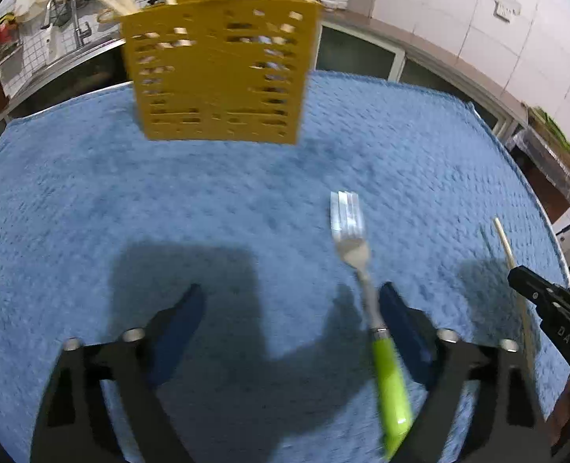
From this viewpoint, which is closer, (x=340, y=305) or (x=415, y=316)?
(x=415, y=316)

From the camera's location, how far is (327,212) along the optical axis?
6.83 inches

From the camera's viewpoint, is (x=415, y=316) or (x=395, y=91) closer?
(x=415, y=316)

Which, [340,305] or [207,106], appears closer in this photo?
[340,305]

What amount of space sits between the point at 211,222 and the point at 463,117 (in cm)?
44.8

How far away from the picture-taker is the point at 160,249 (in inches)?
5.74

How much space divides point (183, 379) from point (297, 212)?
0.433 feet

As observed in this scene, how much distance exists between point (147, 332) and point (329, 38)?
53.16 inches

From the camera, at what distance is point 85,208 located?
0.502 ft

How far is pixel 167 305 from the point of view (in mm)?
128

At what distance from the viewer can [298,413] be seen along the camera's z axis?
0.104 meters

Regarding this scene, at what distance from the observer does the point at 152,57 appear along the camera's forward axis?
0.428 ft

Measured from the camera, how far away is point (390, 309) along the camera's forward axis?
9.6 cm

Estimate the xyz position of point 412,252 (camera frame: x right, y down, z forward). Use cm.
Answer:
(9.4, 1.7, 16.3)

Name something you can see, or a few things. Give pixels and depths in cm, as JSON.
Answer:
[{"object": "yellow slotted utensil holder", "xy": [219, 70], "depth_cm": 14.9}, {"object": "green handle", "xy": [388, 384], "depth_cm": 10.7}, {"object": "blue cloth", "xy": [133, 191], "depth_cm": 16.7}]

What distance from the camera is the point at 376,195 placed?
18.8 centimetres

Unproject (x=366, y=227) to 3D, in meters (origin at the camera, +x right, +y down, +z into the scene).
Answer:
(0.059, -0.003, 0.170)

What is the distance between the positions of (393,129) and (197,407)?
1.033 feet
